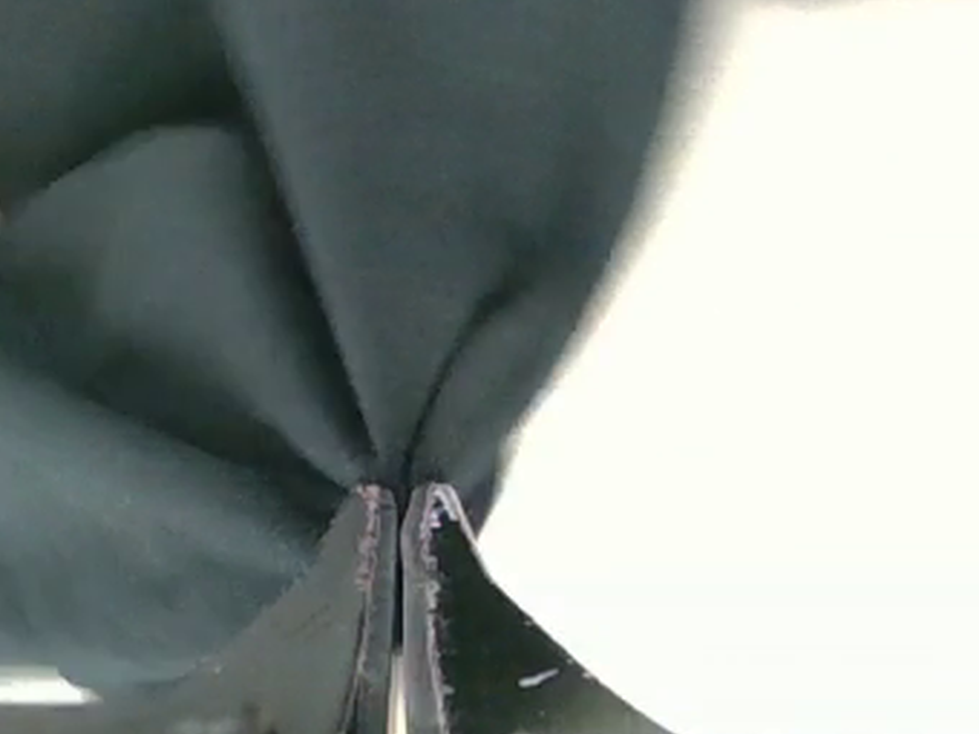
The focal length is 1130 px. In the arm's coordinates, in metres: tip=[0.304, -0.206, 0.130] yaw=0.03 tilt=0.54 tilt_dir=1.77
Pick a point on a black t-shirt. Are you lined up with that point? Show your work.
Black t-shirt: pixel (410, 110)
Where the gripper would land: (447, 322)
Gap right in the picture ≈ -0.008 m
Gap up in the picture ≈ 0.042 m
Picture right, in the arm's axes = (cos(yaw), sin(yaw)) = (cos(0.03), sin(0.03)) = (1.000, 0.030)
Picture up, in the arm's axes = (-sin(yaw), cos(yaw)) = (-0.030, 1.000)
Move = gap right · picture right + gap up · picture up = -0.008 · (1.000, 0.030) + 0.042 · (-0.030, 1.000) = (-0.009, 0.042) m
Target = tip + move = (0.304, -0.206) + (-0.009, 0.042) = (0.295, -0.164) m
Distance to move = √((-0.009)² + 0.042²) = 0.043 m
Lined up (within 0.02 m)? 0.043 ≥ 0.02, so no
